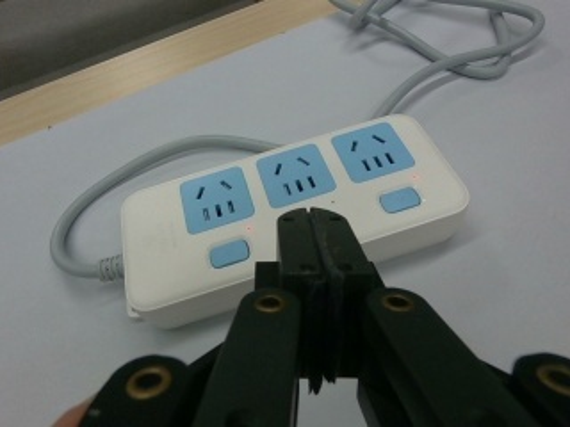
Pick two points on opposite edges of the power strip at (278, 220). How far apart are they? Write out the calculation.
Real size ≈ 16.7 cm
Opposite edges: (124, 268), (450, 167)
Apparent size = √((450 - 124)² + (268 - 167)²) = 341 px
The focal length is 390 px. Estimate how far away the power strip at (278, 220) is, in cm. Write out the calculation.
Distance from the camera = focal length × real size / apparent size = 390 × 16.7 / 341 = 19.1 cm
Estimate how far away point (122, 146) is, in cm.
27.1
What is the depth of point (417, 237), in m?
0.185
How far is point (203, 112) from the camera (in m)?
0.281
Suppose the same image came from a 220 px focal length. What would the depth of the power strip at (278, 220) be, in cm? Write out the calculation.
Distance from the camera = focal length × real size / apparent size = 220 × 16.7 / 341 = 10.8 cm
